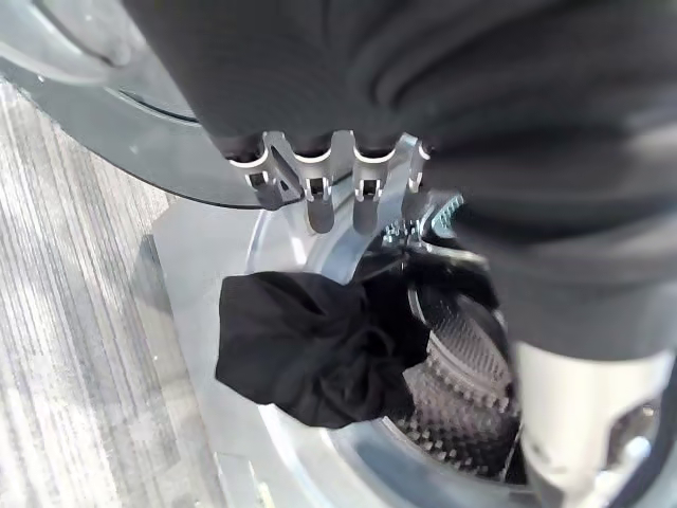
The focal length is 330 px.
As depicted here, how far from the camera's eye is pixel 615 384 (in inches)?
2.74

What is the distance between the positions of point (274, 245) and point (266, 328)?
9.2cm

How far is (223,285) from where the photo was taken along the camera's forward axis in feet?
1.260

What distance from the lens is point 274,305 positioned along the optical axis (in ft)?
1.178

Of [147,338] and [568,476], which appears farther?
[147,338]

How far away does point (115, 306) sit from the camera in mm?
534

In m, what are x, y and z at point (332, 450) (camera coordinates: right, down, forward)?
(-0.014, 0.193, 0.363)

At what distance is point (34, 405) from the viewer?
41.7 cm

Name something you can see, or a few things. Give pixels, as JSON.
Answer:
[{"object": "washer", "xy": [213, 319]}]

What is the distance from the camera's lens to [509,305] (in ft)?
0.240

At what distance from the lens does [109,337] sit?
1.676 ft

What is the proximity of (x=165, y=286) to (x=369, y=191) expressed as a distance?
0.563 metres

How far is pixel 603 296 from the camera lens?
6.2 cm

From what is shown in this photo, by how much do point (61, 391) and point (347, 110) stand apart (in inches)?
22.20

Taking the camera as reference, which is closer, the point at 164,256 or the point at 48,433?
the point at 48,433

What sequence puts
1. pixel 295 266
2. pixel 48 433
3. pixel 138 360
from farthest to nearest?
pixel 138 360
pixel 48 433
pixel 295 266

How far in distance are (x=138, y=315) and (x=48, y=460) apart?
21.7 centimetres

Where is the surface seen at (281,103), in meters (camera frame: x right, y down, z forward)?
(-0.014, -0.038, 0.073)
